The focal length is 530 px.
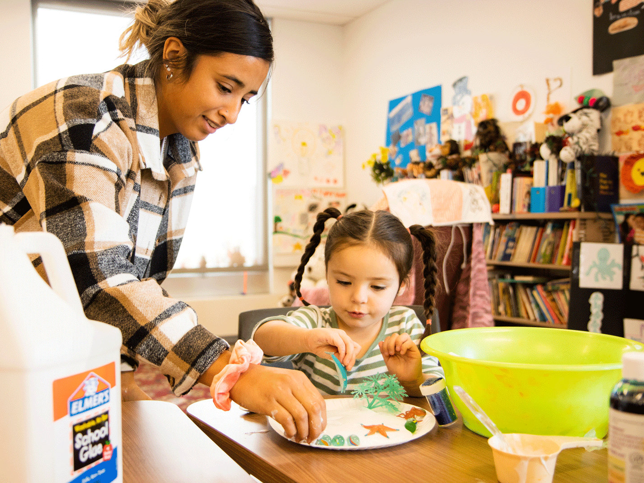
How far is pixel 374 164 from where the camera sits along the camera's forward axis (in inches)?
177

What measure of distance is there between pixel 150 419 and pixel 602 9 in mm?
3188

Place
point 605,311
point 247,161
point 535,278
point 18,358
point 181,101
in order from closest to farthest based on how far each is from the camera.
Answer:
1. point 18,358
2. point 181,101
3. point 605,311
4. point 535,278
5. point 247,161

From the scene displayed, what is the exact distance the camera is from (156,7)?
43.2 inches

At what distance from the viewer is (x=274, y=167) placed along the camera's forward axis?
4825 millimetres

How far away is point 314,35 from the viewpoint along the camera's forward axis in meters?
5.05

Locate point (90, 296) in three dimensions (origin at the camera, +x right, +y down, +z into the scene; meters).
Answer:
(-0.29, 0.07, 0.67)

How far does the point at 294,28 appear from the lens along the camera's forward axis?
16.2 feet

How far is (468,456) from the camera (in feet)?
2.11

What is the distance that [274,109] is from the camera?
486 cm

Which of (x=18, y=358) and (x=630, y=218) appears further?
(x=630, y=218)

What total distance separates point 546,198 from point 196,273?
289 centimetres

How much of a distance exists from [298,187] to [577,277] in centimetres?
272

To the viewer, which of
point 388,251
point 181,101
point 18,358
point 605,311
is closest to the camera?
point 18,358

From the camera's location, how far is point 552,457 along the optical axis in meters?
0.55

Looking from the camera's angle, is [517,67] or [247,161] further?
[247,161]

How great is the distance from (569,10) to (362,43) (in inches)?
85.6

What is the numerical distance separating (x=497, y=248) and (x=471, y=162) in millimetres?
632

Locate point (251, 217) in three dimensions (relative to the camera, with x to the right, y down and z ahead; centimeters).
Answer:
(-64, -21, 480)

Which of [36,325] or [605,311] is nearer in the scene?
[36,325]

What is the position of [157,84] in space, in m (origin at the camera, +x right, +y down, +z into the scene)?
(-0.31, -0.29, 0.99)

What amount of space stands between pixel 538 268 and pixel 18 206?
3.20 meters

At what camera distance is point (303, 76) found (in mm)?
5005
